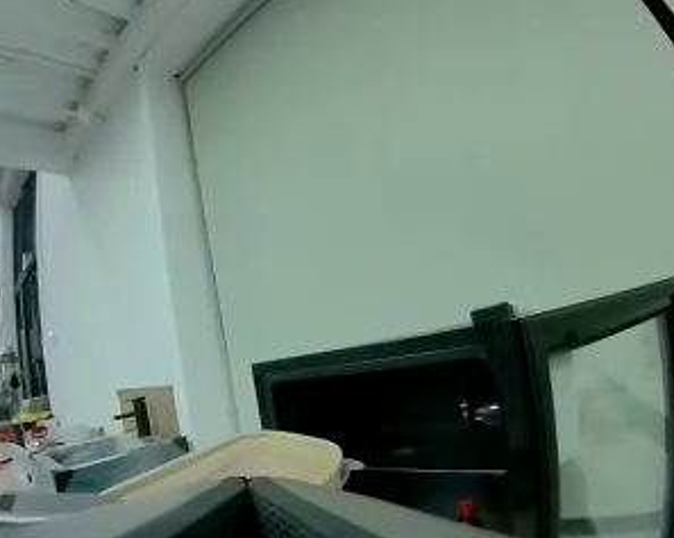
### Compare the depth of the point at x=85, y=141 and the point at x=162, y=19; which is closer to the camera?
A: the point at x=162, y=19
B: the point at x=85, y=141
A: the point at x=162, y=19

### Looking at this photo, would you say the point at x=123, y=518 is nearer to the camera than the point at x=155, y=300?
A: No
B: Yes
B: Yes

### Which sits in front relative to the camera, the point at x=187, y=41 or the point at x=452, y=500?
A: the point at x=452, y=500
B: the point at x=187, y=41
A: the point at x=452, y=500

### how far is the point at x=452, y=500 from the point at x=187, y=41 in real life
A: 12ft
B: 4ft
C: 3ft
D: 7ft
D: 7ft

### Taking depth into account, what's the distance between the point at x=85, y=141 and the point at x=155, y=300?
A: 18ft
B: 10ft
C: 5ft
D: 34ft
C: 5ft

